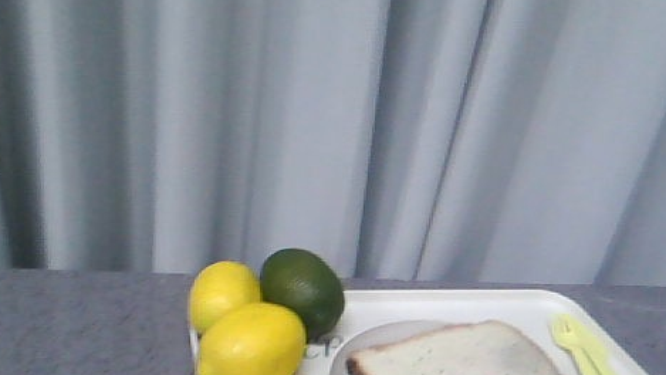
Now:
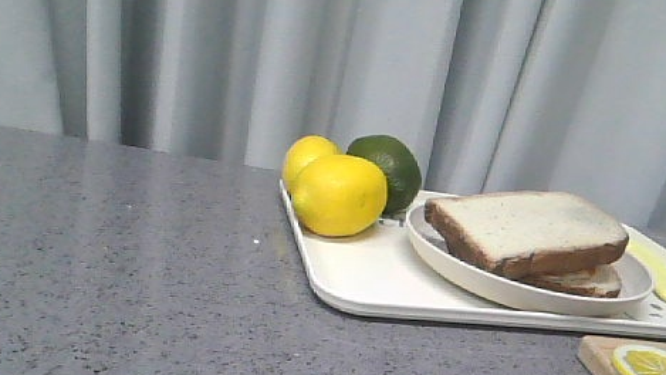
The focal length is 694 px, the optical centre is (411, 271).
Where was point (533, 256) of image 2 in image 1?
out of view
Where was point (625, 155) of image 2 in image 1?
[570, 212]
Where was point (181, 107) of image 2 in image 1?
[72, 218]
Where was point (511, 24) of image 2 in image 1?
[439, 105]
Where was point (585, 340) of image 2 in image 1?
out of view
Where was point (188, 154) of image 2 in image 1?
[88, 265]
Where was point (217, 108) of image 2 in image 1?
[117, 209]
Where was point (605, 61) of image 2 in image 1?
[546, 122]
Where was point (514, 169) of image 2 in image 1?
[452, 242]
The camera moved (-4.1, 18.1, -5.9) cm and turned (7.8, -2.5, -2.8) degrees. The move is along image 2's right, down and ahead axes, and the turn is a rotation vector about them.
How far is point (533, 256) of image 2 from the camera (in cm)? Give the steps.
In image 1: out of view, so can't triangulate
Depth ≈ 49.0 cm
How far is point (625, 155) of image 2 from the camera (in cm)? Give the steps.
In image 1: (570, 212)
Lens distortion: small
Without the rotation = (570, 212) rotated by (-7.8, 2.5, 2.8) degrees = (602, 315)
Parallax in y = 315 − 155 = 160 px
Pixels from centre = 315 − 271 = 44 px
Depth = (focal length × move down − pixels from centre × move ahead) / parallax = (694 × 18.1 − 44 × (-5.9)) / 160 = (12561.4 − (-259.6)) / 160 = 12821 / 160 = 80.1 cm
